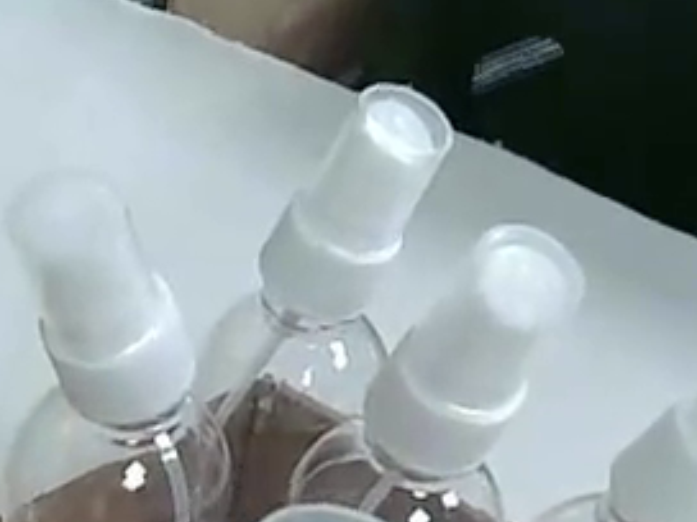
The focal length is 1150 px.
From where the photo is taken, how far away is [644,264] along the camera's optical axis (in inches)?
18.06

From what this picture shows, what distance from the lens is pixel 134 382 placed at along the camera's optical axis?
189 millimetres

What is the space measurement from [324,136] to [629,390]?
0.177m

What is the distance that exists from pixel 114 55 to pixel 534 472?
11.23 inches

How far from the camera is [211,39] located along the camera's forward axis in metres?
0.556

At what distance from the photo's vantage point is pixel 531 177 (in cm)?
50.0

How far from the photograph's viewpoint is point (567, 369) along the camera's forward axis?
396 mm

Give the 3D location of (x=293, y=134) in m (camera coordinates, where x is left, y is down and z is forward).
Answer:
(0.023, -0.053, 0.496)

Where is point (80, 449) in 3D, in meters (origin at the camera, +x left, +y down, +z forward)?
(0.046, 0.032, 0.196)

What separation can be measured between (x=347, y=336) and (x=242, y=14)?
1.051 m

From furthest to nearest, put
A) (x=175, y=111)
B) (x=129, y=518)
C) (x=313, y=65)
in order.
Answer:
(x=313, y=65), (x=175, y=111), (x=129, y=518)

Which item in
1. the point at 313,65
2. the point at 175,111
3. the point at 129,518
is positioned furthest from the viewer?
the point at 313,65

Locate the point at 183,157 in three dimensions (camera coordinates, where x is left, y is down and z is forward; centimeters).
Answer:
(6.6, -4.1, 46.5)

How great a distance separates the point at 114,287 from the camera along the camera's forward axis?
0.584ft

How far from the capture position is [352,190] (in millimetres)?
213

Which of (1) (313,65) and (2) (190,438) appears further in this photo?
(1) (313,65)

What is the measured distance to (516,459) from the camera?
1.159ft

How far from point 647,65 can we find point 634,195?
66mm

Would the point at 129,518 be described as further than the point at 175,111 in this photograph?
No

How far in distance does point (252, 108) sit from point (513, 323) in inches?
13.53

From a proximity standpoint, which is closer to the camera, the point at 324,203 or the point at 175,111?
the point at 324,203

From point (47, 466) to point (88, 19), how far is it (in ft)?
1.273

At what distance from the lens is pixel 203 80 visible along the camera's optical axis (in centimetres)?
52.0
